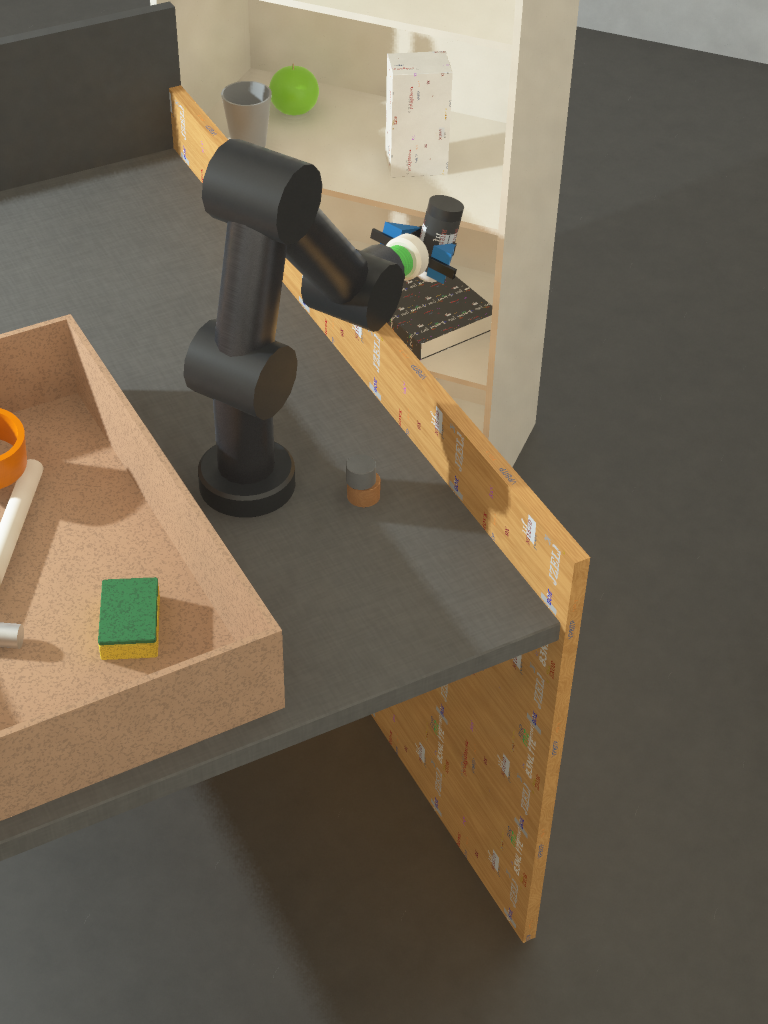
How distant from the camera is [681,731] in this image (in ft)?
8.29

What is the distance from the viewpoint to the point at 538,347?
9.510 feet

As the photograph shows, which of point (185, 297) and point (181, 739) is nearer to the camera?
point (181, 739)

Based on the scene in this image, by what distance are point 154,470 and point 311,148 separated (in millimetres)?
920

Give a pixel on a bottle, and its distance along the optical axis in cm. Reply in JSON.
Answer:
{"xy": [440, 224], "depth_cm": 214.9}

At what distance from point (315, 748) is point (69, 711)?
3.165 feet

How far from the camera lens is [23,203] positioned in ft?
7.94

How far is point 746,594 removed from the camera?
9.003 ft

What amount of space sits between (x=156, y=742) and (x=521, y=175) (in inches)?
45.74

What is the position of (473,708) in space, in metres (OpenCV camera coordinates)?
(0.117, 0.258, 2.141)

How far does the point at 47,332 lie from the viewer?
6.608 feet

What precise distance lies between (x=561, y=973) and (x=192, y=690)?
2.802 ft

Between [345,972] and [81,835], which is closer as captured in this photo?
[345,972]

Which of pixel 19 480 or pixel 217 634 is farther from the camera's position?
pixel 19 480

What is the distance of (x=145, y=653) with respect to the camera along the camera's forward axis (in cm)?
176.1

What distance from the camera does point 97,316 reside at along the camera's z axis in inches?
87.42

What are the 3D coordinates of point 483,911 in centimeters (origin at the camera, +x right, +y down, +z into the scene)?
(13.9, 56.0, 228.6)

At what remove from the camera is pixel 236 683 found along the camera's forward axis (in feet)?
5.45
